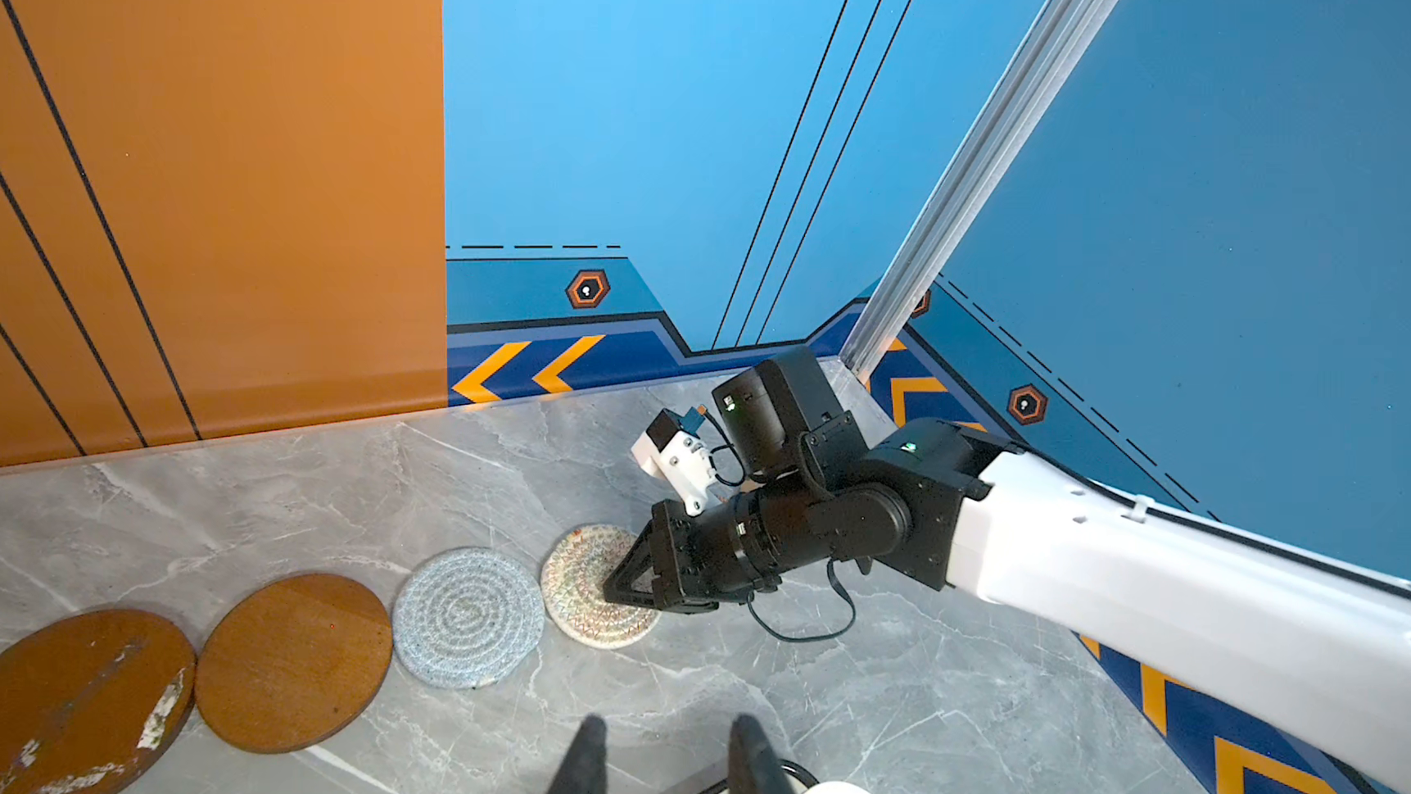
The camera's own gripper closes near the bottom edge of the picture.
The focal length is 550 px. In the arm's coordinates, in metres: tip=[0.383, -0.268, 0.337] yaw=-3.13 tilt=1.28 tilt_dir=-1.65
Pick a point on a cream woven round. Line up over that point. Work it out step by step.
Cream woven round: pixel (585, 603)
Where the gripper would land: below the image
Offset right in the image ≈ 0.025 m
Offset up in the image ≈ 0.202 m
Image right, in the arm's axes = (cos(yaw), sin(yaw)) = (cos(-3.13), sin(-3.13)) = (-1.000, -0.012)
Image up, in the arm's axes = (-sin(yaw), cos(yaw)) = (0.012, -1.000)
Move = offset right × image right + offset up × image up = 0.025 × (-1.000, -0.012) + 0.202 × (0.012, -1.000) = (-0.023, -0.202) m
Target = tip + move = (0.383, -0.268) + (-0.023, -0.202) = (0.360, -0.470) m
Length of the move = √((-0.023)² + (-0.202)²) = 0.203 m
Lined up before the move (within 0.02 m)? 0.203 ≥ 0.02, so no
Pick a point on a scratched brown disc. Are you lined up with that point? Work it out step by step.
Scratched brown disc: pixel (61, 717)
Where the gripper would land: below the image
Offset right in the image ≈ -0.263 m
Offset up in the image ≈ 0.093 m
Image right, in the arm's axes = (cos(yaw), sin(yaw)) = (cos(-3.13), sin(-3.13)) = (-1.000, -0.012)
Image up, in the arm's axes = (-sin(yaw), cos(yaw)) = (0.012, -1.000)
Move = offset right × image right + offset up × image up = -0.263 × (-1.000, -0.012) + 0.093 × (0.012, -1.000) = (0.264, -0.090) m
Target = tip + move = (0.383, -0.268) + (0.264, -0.090) = (0.647, -0.358) m
Length of the move = √(0.264² + (-0.090)²) = 0.279 m
Lined up (within 0.02 m)? 0.279 ≥ 0.02, so no
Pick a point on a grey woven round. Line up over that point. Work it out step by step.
Grey woven round: pixel (468, 618)
Where the gripper would land: below the image
Offset right in the image ≈ -0.060 m
Offset up in the image ≈ 0.178 m
Image right, in the arm's axes = (cos(yaw), sin(yaw)) = (cos(-3.13), sin(-3.13)) = (-1.000, -0.012)
Image up, in the arm's axes = (-sin(yaw), cos(yaw)) = (0.012, -1.000)
Move = offset right × image right + offset up × image up = -0.060 × (-1.000, -0.012) + 0.178 × (0.012, -1.000) = (0.062, -0.177) m
Target = tip + move = (0.383, -0.268) + (0.062, -0.177) = (0.445, -0.445) m
Length of the move = √(0.062² + (-0.177)²) = 0.188 m
Lined up before the move (within 0.02 m)? 0.188 ≥ 0.02, so no
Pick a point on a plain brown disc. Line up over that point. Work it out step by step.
Plain brown disc: pixel (296, 661)
Where the gripper would land: below the image
Offset right in the image ≈ -0.159 m
Offset up in the image ≈ 0.135 m
Image right, in the arm's axes = (cos(yaw), sin(yaw)) = (cos(-3.13), sin(-3.13)) = (-1.000, -0.012)
Image up, in the arm's axes = (-sin(yaw), cos(yaw)) = (0.012, -1.000)
Move = offset right × image right + offset up × image up = -0.159 × (-1.000, -0.012) + 0.135 × (0.012, -1.000) = (0.161, -0.133) m
Target = tip + move = (0.383, -0.268) + (0.161, -0.133) = (0.544, -0.401) m
Length of the move = √(0.161² + (-0.133)²) = 0.209 m
Lined up before the move (within 0.02 m)? 0.209 ≥ 0.02, so no
